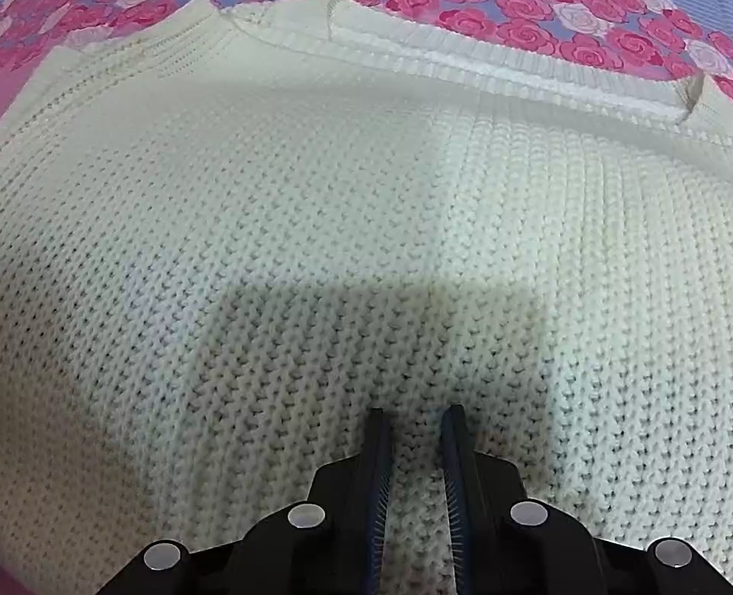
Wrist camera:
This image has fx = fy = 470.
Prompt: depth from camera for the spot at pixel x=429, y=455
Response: Around 13.0cm.

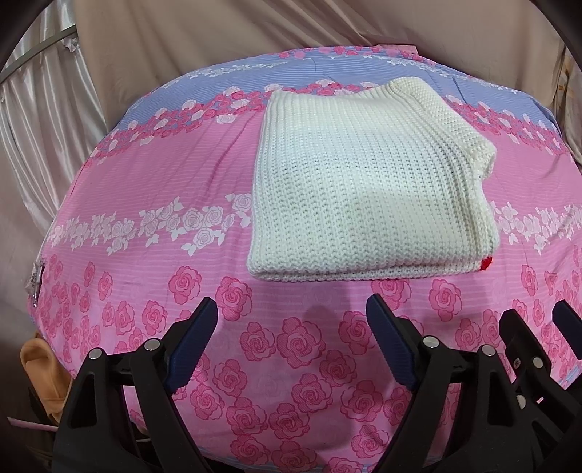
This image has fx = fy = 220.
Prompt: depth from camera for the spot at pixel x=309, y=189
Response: Around 14.9cm.

